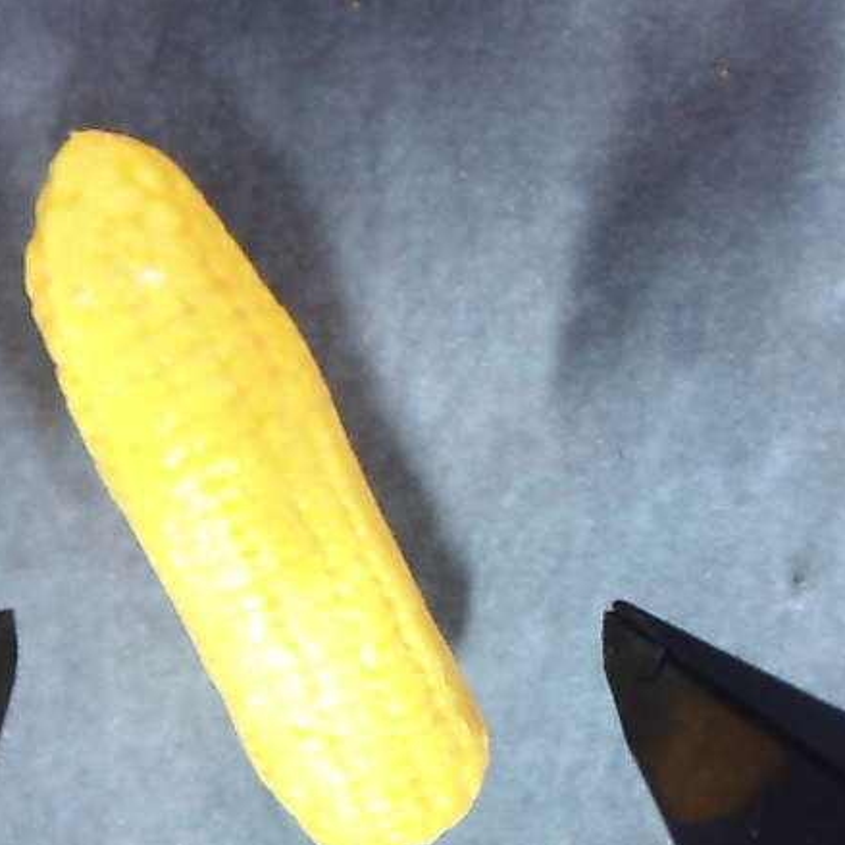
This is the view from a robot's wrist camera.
Where along the depth axis is the cob, counting from the camera? [inches] 5.3 inches
Estimate the cob's real width, not how big it looks in the image. [inches] 1.5 inches
I'd like the real length of the cob, please. [inches] 5.1 inches
